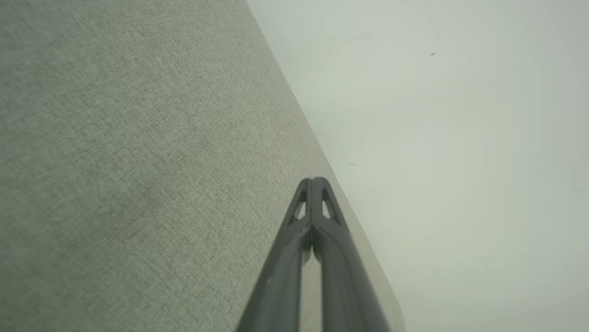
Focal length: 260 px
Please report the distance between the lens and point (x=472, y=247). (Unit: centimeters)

69.0 centimeters from the camera.

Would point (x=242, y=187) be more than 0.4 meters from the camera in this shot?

no

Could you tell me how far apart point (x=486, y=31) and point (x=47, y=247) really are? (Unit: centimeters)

65.1 centimeters or so.

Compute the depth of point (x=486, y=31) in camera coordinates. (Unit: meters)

About 0.457 meters.

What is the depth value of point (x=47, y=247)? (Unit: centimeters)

Somewhere near 11.2 centimeters.

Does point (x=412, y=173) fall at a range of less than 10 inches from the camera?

no

